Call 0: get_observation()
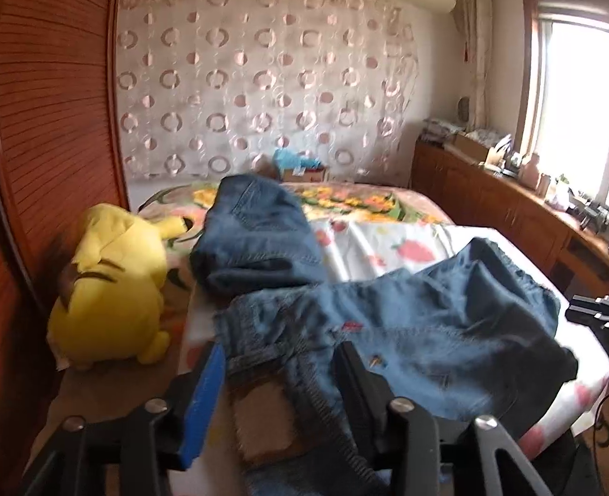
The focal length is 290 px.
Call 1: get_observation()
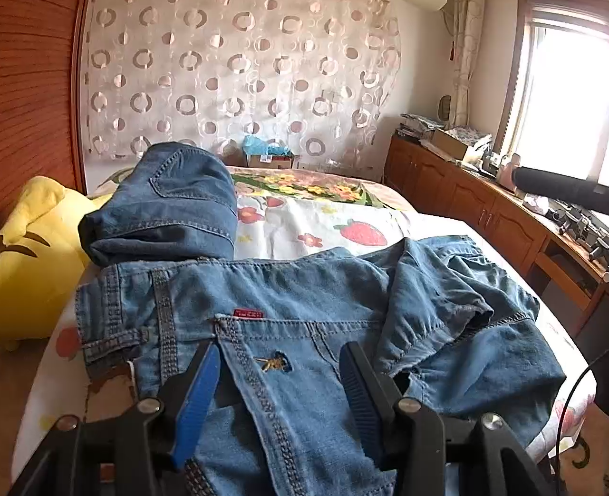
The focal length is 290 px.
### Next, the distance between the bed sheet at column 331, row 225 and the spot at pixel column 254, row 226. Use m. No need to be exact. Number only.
0.12

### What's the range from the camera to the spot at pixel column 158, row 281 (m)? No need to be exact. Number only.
0.20

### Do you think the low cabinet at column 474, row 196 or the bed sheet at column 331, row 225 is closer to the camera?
bed sheet

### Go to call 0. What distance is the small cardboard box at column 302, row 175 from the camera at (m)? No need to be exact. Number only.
2.01

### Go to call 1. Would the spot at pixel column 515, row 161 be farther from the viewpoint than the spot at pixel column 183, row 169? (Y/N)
Y.

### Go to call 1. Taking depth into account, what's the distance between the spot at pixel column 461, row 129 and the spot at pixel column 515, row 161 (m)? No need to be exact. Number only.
0.59

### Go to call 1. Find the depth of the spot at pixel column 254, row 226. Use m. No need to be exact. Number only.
0.40

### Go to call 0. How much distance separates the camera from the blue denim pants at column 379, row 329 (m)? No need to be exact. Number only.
0.28

